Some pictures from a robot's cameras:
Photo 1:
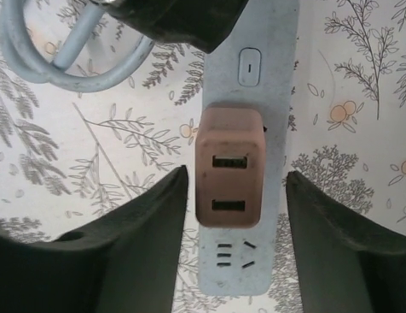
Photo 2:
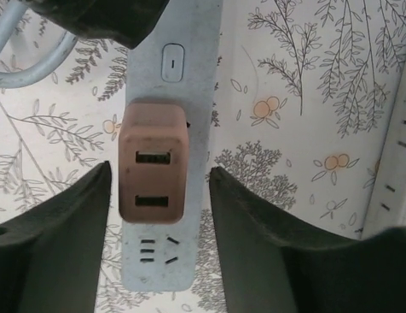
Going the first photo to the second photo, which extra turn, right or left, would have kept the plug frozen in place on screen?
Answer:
left
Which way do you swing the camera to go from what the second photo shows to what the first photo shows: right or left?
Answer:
left
